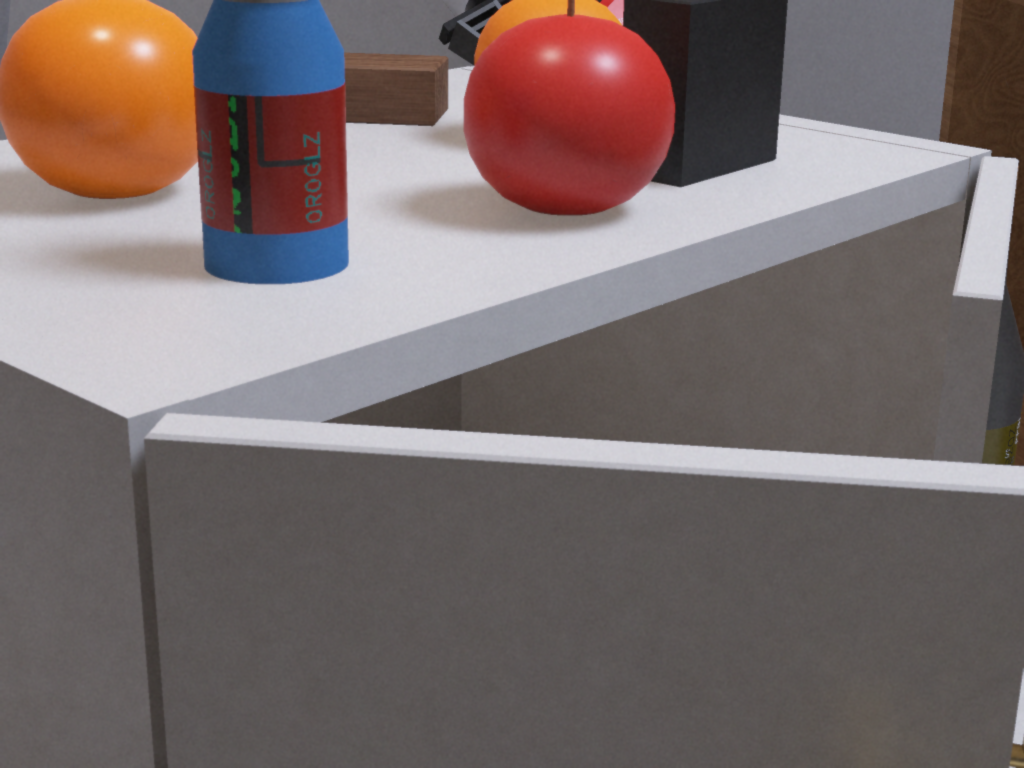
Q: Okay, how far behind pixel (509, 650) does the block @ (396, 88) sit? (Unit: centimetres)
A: 31.1 centimeters
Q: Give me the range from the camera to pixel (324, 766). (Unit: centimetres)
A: 37.9 centimeters
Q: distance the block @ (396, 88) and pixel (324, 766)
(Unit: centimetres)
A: 36.4 centimeters
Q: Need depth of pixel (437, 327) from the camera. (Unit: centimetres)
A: 43.1 centimeters
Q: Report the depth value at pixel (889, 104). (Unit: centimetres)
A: 421.3 centimeters
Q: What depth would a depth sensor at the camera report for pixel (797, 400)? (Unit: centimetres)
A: 72.1 centimeters
